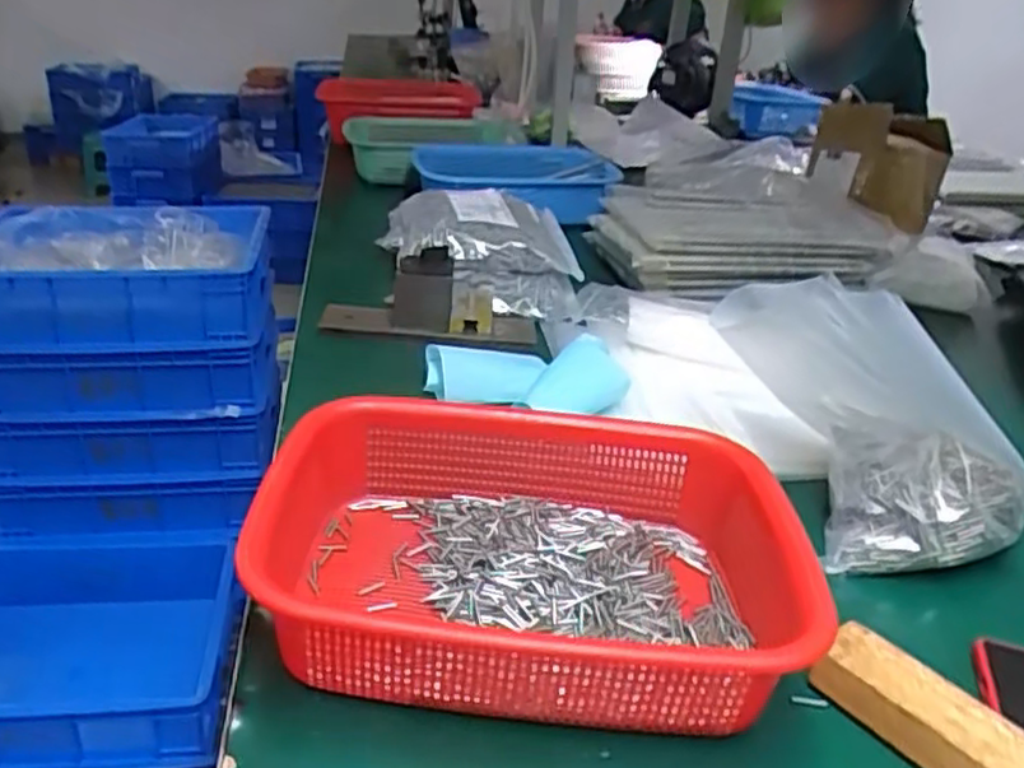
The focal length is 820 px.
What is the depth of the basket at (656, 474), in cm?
46.8
